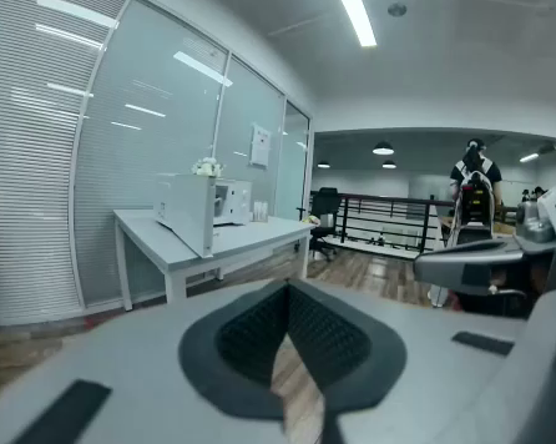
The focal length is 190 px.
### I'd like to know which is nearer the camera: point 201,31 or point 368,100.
Point 201,31

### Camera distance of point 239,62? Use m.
About 1.55 meters

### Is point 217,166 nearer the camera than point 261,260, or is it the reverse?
Point 217,166

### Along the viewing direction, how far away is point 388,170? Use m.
About 4.05 meters

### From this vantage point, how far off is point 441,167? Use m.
About 3.31 meters

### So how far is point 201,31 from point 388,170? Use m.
About 4.55 meters

